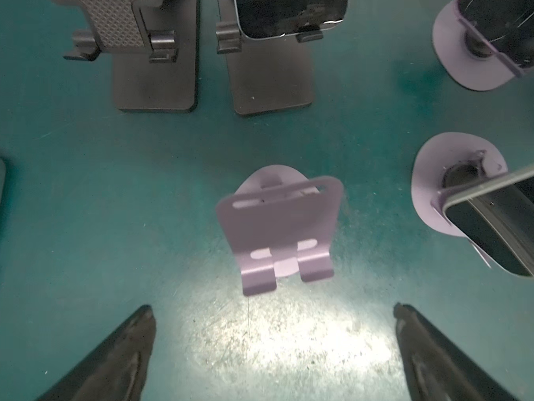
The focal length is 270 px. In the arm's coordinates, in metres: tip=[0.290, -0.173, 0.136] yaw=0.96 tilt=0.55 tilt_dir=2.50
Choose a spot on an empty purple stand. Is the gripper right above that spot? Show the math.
Empty purple stand: pixel (278, 232)
Going straight down, the gripper lands at: (268, 268)
Error right in the image ~ 0.005 m
Error up in the image ~ 0.026 m
Image right, in the arm's axes = (cos(yaw), sin(yaw)) = (cos(0.96), sin(0.96)) = (0.574, 0.819)
Image up, in the arm's axes = (-sin(yaw), cos(yaw)) = (-0.819, 0.574)
Move = error right * image right + error up * image up = 0.005 * (0.574, 0.819) + 0.026 * (-0.819, 0.574) = (-0.018, 0.019) m
New position = tip + move = (0.290, -0.173) + (-0.018, 0.019) = (0.272, -0.154) m
Length of the move = sqrt((-0.018)**2 + 0.019**2) = 0.026 m
Lined up (within 0.02 m)? 0.026 >= 0.02, so no
